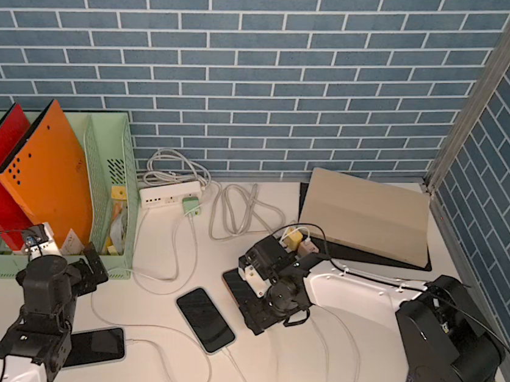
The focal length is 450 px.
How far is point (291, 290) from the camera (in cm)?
70.5
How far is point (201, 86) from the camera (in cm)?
104.3
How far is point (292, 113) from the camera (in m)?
1.11
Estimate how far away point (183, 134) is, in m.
1.15
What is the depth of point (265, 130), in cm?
114.4
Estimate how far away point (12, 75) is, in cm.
102.6
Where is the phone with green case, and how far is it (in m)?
(201, 318), 0.967 m
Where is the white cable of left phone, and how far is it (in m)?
(169, 328), 0.962 m
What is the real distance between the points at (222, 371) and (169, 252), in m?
0.31
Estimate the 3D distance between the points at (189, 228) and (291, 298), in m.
0.46
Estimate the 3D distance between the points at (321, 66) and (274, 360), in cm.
64.5
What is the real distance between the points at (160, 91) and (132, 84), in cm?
6.7
